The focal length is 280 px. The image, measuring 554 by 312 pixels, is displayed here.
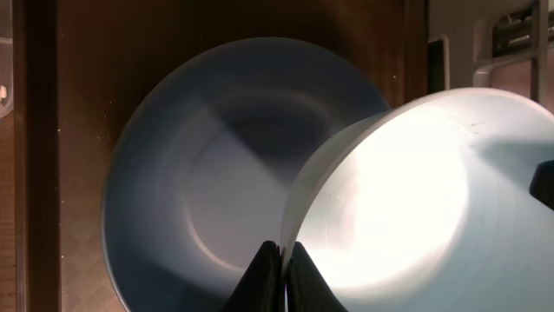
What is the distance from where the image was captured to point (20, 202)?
0.157 metres

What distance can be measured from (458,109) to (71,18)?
20.9 cm

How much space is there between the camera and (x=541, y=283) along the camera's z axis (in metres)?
0.112

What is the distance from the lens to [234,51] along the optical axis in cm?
15.8

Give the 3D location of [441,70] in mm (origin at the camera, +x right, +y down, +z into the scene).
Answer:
(149, -77, 253)

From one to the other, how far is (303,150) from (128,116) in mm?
127

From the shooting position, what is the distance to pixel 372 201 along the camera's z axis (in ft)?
0.430

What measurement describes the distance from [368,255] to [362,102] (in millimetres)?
111

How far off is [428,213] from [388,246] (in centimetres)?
2.5

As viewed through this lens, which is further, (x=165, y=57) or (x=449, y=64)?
(x=449, y=64)

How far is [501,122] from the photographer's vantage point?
0.100 metres

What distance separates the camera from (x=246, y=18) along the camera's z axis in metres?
0.209

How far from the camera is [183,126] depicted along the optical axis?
176 millimetres

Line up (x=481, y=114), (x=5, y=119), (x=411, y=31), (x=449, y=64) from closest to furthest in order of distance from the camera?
1. (x=481, y=114)
2. (x=5, y=119)
3. (x=449, y=64)
4. (x=411, y=31)

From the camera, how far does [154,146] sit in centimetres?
16.3

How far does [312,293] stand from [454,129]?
0.306 feet

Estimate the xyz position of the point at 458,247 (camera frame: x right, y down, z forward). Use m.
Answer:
(0.087, 0.044, 0.133)

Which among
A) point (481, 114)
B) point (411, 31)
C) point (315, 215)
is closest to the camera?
point (481, 114)

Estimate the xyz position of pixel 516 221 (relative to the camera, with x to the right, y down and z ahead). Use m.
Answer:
(0.101, 0.028, 0.117)

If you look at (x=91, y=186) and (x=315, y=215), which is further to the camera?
(x=91, y=186)

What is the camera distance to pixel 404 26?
0.269m
